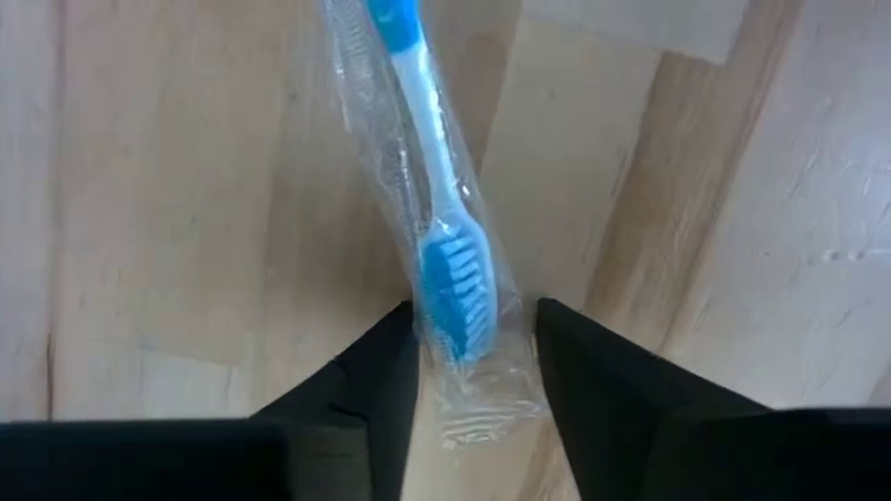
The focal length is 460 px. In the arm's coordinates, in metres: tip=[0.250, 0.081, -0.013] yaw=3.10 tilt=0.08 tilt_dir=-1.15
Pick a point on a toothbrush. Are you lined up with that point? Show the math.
Toothbrush: pixel (460, 292)
Spot straight below the gripper: (486, 324)
Offset right in the picture ≈ -0.007 m
Offset up in the picture ≈ 0.016 m
Picture right, in the arm's axes = (cos(yaw), sin(yaw)) = (cos(3.10), sin(3.10)) = (-0.999, 0.042)
Picture up, in the arm's axes = (-sin(yaw), cos(yaw)) = (-0.042, -0.999)
Move = offset right * picture right + offset up * picture up = -0.007 * (-0.999, 0.042) + 0.016 * (-0.042, -0.999) = (0.006, -0.016) m
Target = tip + move = (0.250, 0.081) + (0.006, -0.016) = (0.256, 0.065) m
Distance to move = sqrt(0.006^2 + (-0.016)^2) = 0.017 m
Lined up (within 0.02 m)? 0.017 < 0.02, so yes
